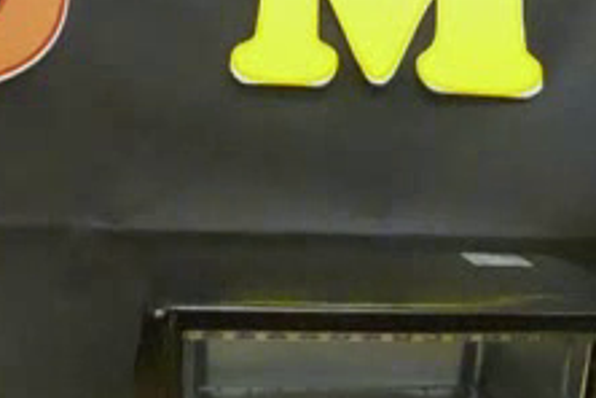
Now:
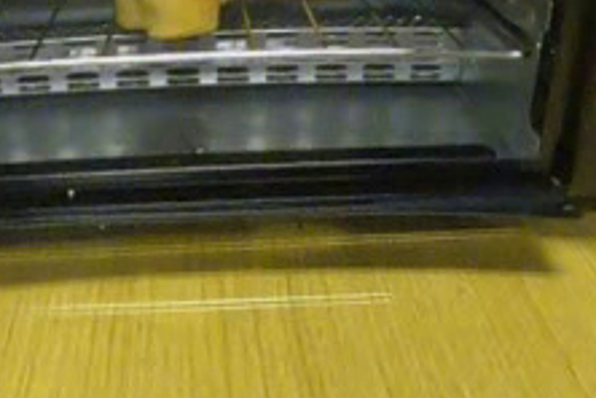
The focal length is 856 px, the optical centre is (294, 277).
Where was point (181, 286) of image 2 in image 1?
out of view
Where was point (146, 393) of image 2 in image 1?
out of view
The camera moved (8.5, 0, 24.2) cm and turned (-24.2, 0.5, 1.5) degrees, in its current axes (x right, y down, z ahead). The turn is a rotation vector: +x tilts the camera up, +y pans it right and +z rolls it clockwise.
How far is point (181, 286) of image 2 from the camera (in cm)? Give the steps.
Same point in image 1: out of view, so can't triangulate
Depth: about 26.9 cm
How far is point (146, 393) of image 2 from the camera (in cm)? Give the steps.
Same point in image 1: out of view, so can't triangulate
Depth: about 22.6 cm
